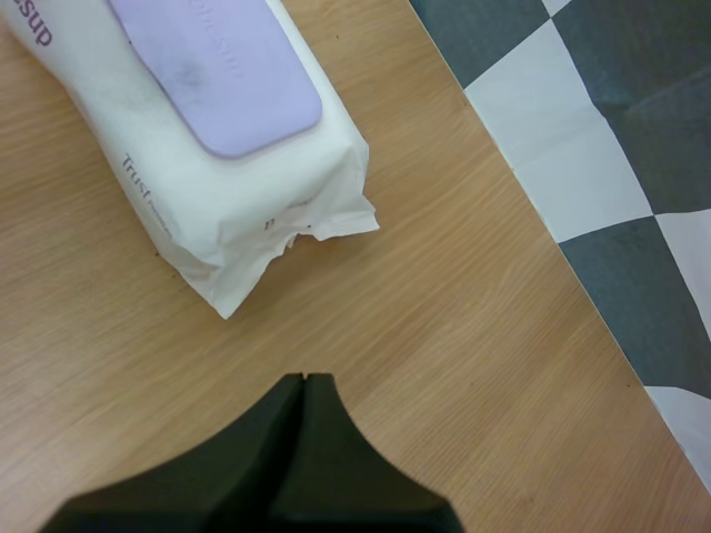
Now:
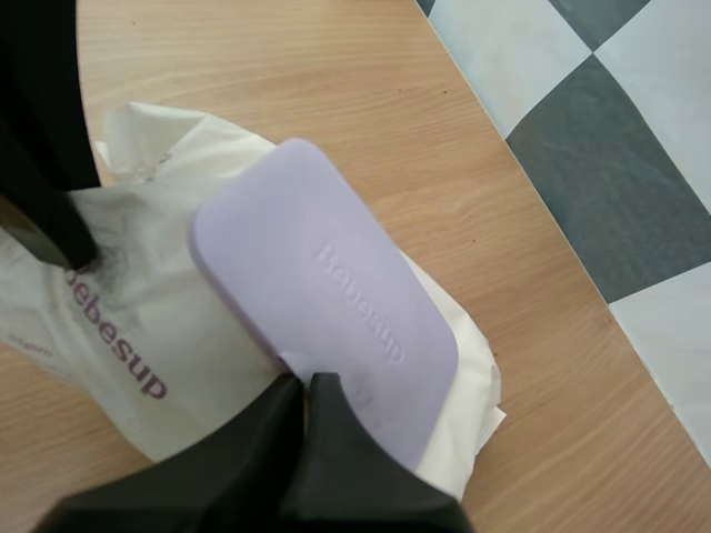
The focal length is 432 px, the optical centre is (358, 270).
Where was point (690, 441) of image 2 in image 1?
[524, 193]
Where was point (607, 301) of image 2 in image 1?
[462, 86]
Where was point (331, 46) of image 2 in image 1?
out of view
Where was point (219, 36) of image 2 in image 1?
out of view
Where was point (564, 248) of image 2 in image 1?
[425, 39]
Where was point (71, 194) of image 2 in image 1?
out of view
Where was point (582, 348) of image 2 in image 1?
[440, 127]
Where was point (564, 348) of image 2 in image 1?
[424, 128]
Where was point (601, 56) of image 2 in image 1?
out of view
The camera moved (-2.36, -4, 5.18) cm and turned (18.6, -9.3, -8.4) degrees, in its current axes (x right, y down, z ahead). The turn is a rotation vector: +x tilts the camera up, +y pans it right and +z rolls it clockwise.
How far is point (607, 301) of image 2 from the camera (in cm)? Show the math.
In image 1: (462, 86)
Lens distortion: small
With the camera's turn undone = (462, 86) rotated by (-18.6, 9.3, 8.4) degrees = (545, 252)
Disparity in x = 545 - 607 = -62 px
Pixels from centre = 545 - 358 = 187 px
Depth = (focal length * move right - pixels from centre * move ahead) / disparity = (432 * (-2.36) - 187 * 5.18) / (-62) = (-1019.52 - 968.66) / (-62) = -1988.18 / (-62) = 32.1 cm
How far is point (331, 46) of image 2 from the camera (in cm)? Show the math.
In image 1: out of view, so can't triangulate
Depth: about 33.5 cm
